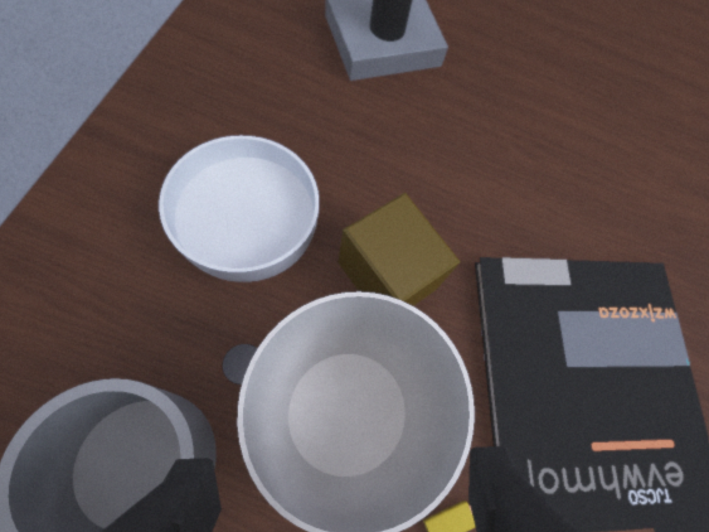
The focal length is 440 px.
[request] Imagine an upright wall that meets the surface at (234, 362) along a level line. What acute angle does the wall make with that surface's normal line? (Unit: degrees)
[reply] 0
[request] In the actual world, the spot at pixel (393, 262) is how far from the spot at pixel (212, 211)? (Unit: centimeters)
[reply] 11.3
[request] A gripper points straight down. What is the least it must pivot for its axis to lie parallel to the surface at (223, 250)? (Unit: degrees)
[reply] 90
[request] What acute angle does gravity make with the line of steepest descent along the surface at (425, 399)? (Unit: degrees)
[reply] 16
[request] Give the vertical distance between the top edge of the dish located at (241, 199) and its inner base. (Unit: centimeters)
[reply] 1.7
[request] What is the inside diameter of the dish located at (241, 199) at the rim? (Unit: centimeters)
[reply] 7.8
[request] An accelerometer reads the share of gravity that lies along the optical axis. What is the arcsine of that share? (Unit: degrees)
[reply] 69
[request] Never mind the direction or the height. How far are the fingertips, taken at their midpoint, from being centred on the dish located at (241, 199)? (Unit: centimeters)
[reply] 14.0
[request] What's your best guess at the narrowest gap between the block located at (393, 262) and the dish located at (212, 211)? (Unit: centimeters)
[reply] 1.8
